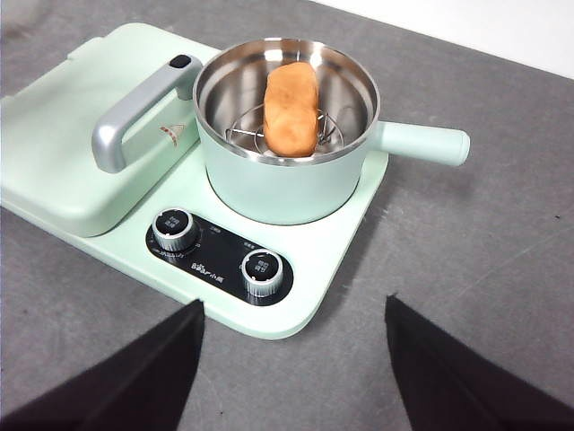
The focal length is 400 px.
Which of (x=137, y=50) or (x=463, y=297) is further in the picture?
(x=137, y=50)

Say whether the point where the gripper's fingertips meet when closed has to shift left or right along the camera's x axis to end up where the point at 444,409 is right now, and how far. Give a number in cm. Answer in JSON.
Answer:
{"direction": "right", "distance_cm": 3.0}

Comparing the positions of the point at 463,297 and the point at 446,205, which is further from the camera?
the point at 446,205

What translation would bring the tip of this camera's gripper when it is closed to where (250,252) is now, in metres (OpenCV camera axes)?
(-0.038, 0.003, 0.220)

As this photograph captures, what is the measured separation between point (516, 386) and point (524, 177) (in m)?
0.49

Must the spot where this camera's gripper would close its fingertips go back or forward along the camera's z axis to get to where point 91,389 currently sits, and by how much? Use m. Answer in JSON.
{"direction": "back", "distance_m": 0.048}

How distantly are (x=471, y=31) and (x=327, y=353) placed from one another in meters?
0.56

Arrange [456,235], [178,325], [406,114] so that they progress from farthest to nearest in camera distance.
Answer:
[406,114] → [456,235] → [178,325]

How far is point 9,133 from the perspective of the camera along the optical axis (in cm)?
37.1

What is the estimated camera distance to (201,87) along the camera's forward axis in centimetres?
33.7

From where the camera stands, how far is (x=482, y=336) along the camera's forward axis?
0.37m

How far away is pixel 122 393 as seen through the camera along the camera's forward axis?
0.07m

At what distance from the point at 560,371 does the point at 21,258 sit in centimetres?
51.0

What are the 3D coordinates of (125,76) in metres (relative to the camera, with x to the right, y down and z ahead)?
(-0.176, -0.143, 0.424)

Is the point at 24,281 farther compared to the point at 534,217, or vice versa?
the point at 534,217

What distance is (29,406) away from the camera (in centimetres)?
7.0

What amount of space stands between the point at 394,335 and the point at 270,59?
32.5 cm

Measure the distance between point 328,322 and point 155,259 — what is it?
164 millimetres

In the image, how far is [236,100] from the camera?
0.38m

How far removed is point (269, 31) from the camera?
0.66m

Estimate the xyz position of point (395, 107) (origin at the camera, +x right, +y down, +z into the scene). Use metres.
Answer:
(0.141, -0.148, 0.562)

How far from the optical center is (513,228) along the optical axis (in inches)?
17.65

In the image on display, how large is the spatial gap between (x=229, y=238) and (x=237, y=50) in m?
0.17

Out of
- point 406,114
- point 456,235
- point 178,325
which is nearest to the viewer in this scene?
point 178,325

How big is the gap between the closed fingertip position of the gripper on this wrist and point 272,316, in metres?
0.20

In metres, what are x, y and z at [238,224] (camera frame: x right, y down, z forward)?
(-0.051, 0.010, 0.364)

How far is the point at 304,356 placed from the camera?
13.91 inches
